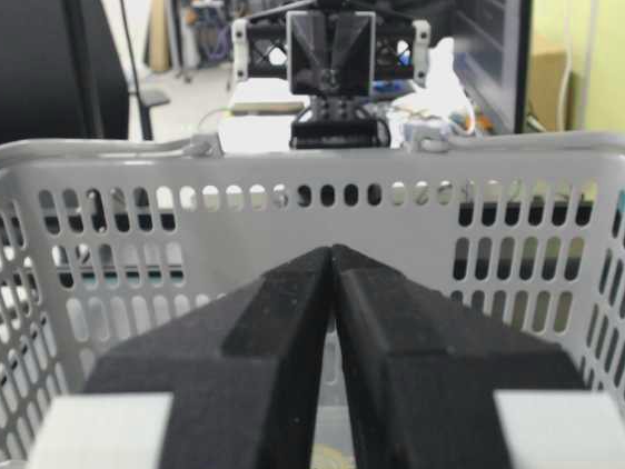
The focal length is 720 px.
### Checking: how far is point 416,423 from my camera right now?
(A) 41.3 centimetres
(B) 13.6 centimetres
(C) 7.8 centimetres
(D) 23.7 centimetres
(C)

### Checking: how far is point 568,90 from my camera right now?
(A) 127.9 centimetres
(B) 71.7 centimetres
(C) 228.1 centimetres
(A)

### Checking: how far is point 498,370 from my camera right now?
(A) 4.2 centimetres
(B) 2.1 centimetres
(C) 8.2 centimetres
(C)

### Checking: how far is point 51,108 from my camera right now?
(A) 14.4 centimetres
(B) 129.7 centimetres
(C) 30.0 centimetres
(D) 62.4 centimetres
(B)

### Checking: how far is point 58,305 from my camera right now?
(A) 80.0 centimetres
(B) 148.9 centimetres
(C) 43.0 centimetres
(C)

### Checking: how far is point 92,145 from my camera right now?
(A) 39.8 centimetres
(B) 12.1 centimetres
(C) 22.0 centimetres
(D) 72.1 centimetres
(A)

